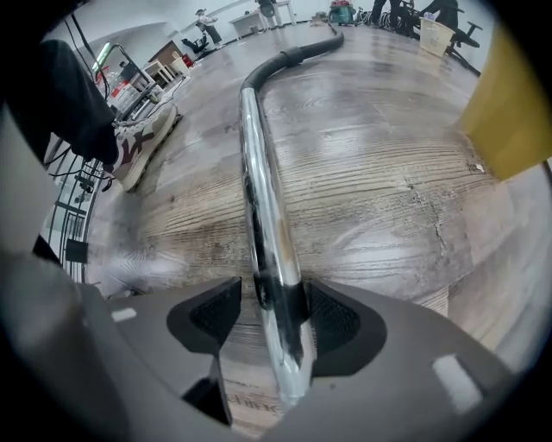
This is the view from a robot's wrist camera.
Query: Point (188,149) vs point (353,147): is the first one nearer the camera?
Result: no
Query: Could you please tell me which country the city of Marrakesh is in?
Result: Marrakesh is in Morocco.
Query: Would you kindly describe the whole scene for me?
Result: A gripper with grey and black jaws is around a shiny metal tube above a wood-patterned floor. A person's shoe and dark trouser leg are on the left, and a yellow object stands on the right. In the background there are people, furniture and pale walls.
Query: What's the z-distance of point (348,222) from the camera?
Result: 10.9 cm
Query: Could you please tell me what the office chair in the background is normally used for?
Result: Sitting at a desk
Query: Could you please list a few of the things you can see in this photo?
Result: Metal tube, dark hose, shoe, people, office chair
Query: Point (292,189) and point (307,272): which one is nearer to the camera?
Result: point (307,272)
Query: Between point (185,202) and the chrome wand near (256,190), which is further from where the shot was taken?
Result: point (185,202)
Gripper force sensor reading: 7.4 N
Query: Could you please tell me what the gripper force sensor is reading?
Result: 7.4 N
